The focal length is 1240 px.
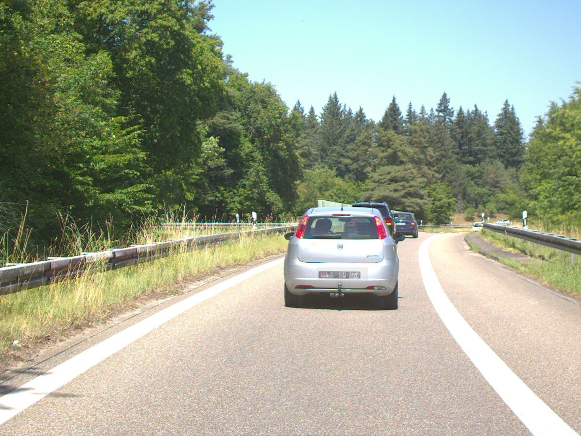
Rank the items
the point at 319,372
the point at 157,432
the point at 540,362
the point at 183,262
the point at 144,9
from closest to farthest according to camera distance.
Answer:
the point at 157,432
the point at 319,372
the point at 540,362
the point at 183,262
the point at 144,9

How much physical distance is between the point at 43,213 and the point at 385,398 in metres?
20.5

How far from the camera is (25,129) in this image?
29.3m

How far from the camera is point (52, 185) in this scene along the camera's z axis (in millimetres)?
34458

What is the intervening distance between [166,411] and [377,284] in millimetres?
7999

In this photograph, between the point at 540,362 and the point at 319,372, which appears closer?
the point at 319,372

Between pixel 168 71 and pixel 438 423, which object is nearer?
pixel 438 423

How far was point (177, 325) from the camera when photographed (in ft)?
50.3

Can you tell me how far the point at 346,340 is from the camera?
46.1ft

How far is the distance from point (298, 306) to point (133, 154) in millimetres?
20012

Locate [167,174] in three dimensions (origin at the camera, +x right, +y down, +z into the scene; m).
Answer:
(-4.25, -1.49, 42.89)

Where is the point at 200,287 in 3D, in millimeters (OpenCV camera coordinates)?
(-1596, 1223, 22009)

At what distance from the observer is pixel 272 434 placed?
27.3 feet

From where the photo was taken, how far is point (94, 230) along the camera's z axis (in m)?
36.7

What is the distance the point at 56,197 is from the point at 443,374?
24.2 metres

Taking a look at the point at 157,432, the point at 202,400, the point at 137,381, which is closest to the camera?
the point at 157,432

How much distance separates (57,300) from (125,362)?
3.43 m

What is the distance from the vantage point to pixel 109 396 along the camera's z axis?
9.62 metres

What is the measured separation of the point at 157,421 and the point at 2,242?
21311 mm

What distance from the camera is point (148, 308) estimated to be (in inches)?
685

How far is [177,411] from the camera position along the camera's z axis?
9015 millimetres

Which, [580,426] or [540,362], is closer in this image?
[580,426]

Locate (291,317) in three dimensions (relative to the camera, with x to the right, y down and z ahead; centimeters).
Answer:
(1, 133, 1671)
